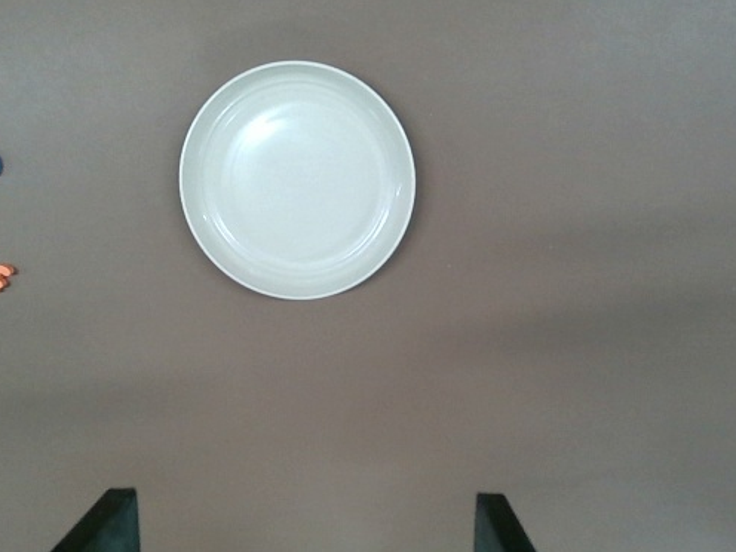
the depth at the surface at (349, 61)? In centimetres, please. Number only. 48.5
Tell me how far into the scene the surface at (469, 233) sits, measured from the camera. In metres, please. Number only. 0.523
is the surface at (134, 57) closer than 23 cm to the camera nope
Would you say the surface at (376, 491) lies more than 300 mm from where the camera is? yep
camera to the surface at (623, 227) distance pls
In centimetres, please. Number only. 52.7
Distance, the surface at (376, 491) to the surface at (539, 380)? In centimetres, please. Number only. 20.2
